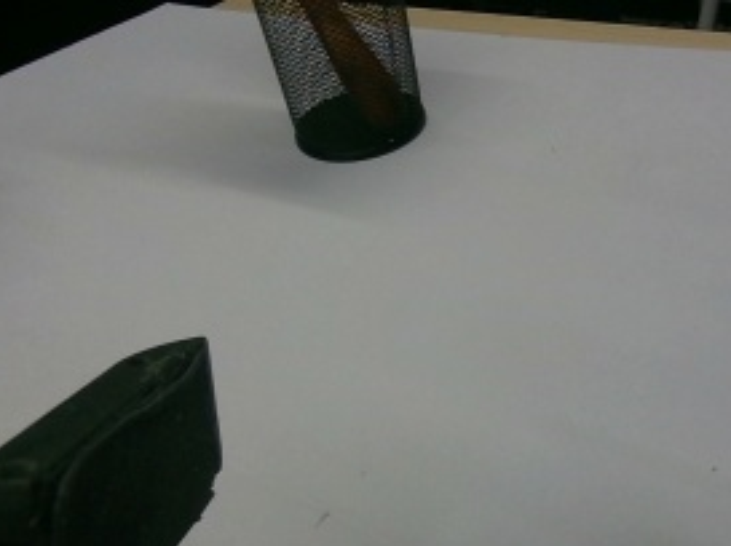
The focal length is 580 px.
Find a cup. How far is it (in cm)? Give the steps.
Location: (338, 44)
Endpoints: (280, 85), (414, 60)
Size in pixels = sqrt((414 - 280)**2 + (85 - 60)**2) = 136 px
True size ~ 7.6 cm
Distance = focal length * true size / size in pixels = 580 * 7.6 / 136 = 32.4 cm
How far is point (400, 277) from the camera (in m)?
0.26
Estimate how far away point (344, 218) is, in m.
0.30
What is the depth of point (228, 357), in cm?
24.0
